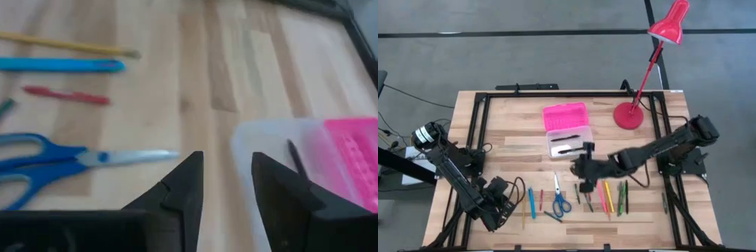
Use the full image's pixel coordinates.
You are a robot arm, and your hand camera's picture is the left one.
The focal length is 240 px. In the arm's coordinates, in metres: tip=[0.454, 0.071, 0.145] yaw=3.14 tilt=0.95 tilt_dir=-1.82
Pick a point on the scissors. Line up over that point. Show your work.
Scissors: at (41, 158)
Spot straight below the gripper: (163, 218)
Gap right in the picture ~ -0.118 m
Gap up in the picture ~ 0.044 m
Picture right, in the arm's axes = (cos(yaw), sin(yaw)) = (cos(3.14), sin(3.14)) = (-1.000, 0.002)
Picture up, in the arm's axes = (-sin(yaw), cos(yaw)) = (-0.002, -1.000)
Move = gap right * picture right + gap up * picture up = -0.118 * (-1.000, 0.002) + 0.044 * (-0.002, -1.000) = (0.118, -0.044) m
New position = tip + move = (0.454, 0.071) + (0.118, -0.044) = (0.572, 0.027) m
Distance to move = sqrt(0.118**2 + (-0.044)**2) = 0.126 m
Lined up to begin with (within 0.02 m)? 0.126 >= 0.02, so no
